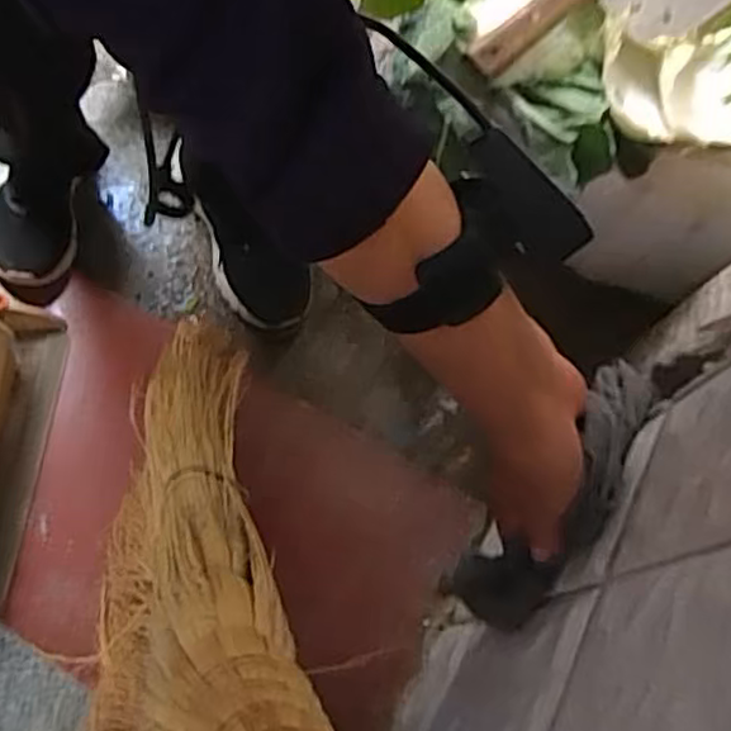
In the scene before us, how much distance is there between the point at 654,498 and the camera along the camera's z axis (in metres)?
0.406

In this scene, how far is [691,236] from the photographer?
29.74 inches

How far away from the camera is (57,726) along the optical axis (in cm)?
60.9

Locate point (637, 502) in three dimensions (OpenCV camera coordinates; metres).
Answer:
(0.122, 0.061, 0.425)

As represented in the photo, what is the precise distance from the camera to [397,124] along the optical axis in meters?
0.319

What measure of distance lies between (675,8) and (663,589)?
1.535 feet

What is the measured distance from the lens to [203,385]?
1.854ft

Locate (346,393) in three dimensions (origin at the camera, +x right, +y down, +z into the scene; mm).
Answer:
(-28, 23, 818)

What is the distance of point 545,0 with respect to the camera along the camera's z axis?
610mm

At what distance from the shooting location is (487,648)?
1.760 ft

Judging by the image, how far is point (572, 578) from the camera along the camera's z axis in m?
0.475

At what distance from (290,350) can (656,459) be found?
43.9 centimetres

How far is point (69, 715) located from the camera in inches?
24.17

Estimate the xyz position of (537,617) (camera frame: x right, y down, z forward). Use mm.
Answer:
(84, 131, 476)
